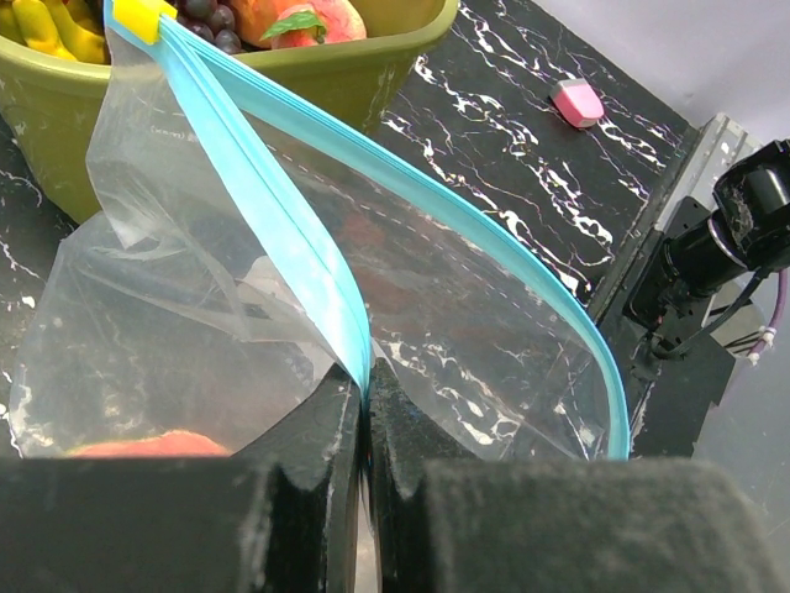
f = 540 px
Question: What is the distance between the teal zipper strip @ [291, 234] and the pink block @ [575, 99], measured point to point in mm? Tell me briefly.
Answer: Looks like 554 mm.

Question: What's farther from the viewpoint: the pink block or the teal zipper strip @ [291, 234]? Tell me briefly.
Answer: I think the pink block.

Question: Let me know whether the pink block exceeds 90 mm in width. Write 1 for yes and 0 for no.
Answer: 0

